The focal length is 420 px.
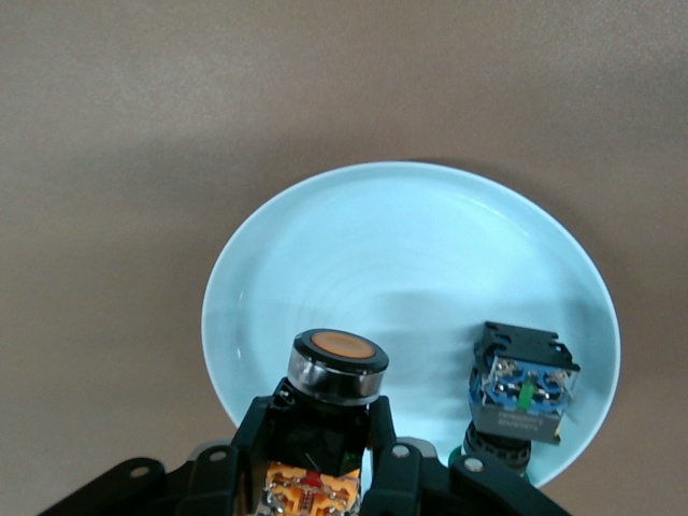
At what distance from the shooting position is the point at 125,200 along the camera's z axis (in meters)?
0.20

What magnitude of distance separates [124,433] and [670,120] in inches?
12.77

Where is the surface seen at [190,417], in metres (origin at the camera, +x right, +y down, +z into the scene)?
(-0.093, 0.092, 0.246)

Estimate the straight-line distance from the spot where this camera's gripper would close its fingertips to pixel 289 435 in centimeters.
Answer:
2.4

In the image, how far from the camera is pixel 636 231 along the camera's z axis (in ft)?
0.54

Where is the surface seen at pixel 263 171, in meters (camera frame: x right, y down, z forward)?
(-0.037, -0.040, 0.183)

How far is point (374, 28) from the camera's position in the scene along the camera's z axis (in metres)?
0.15

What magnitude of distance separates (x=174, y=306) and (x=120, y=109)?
99mm

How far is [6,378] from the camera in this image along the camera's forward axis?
26.4cm

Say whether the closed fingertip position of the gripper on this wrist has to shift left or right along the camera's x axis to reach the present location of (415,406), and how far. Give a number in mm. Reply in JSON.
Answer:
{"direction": "right", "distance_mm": 45}

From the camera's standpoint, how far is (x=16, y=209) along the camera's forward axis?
0.21 metres

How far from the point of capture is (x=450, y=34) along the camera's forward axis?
0.497 ft

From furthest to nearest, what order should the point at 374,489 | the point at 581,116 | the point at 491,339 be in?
the point at 491,339 → the point at 581,116 → the point at 374,489

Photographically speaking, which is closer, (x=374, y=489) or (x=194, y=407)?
(x=374, y=489)

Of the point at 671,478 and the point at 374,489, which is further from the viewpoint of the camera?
the point at 671,478

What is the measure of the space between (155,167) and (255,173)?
0.161 feet

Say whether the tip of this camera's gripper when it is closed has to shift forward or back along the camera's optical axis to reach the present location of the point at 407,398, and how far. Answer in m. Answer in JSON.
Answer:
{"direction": "forward", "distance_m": 0.044}

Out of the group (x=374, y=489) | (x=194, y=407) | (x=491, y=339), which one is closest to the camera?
(x=374, y=489)

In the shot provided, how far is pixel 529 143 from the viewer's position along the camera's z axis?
0.525 feet

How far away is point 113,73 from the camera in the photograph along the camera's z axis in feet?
0.59

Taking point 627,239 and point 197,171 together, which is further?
point 197,171

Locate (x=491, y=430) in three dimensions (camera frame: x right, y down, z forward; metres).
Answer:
(0.060, 0.070, 0.173)

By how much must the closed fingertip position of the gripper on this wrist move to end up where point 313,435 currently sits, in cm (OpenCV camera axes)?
(-0.1, -0.3, -2.3)

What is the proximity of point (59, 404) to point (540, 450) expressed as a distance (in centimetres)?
28.2

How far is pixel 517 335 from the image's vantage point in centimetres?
17.7

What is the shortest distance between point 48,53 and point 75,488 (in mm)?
282

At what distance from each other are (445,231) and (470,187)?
2.2 cm
